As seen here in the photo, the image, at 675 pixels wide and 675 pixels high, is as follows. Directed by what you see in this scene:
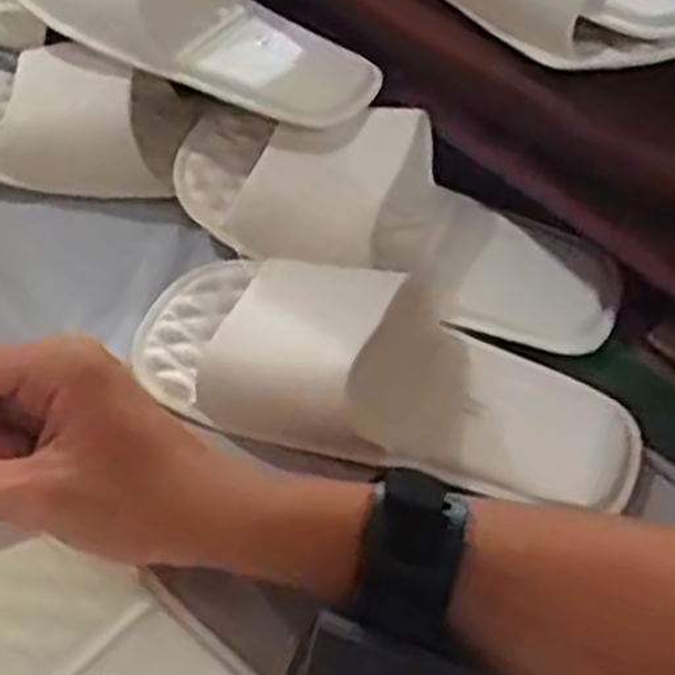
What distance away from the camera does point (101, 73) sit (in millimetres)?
550

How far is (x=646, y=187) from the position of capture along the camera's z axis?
19.44 inches

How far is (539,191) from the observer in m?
0.518

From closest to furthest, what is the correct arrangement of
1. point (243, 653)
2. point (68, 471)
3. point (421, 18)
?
point (68, 471) < point (243, 653) < point (421, 18)

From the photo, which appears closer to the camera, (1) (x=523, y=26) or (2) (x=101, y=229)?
(1) (x=523, y=26)

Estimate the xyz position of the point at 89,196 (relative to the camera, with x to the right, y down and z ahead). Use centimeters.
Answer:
(-13.4, -7.6, 54.5)

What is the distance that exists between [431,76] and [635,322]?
164 mm

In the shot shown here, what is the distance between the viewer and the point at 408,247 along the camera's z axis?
1.676 ft

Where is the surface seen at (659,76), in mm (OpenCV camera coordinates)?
(146, -119, 468)

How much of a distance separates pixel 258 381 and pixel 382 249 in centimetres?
9.9

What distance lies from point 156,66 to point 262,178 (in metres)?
0.080

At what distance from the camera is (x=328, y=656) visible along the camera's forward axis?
355mm

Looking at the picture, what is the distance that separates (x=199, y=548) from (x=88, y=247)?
21.4 cm

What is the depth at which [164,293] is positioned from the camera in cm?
50.3

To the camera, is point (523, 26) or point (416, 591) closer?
point (416, 591)

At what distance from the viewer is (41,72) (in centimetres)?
56.0

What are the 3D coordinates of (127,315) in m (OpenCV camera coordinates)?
(-0.103, -0.011, 0.497)

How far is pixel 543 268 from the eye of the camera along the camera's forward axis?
0.530m

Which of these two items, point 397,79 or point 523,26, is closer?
point 523,26

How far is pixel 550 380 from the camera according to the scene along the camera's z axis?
1.597 feet

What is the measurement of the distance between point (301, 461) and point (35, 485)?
13.8 cm

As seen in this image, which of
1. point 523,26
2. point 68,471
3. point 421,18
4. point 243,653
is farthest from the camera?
point 421,18

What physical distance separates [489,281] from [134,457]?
8.97 inches
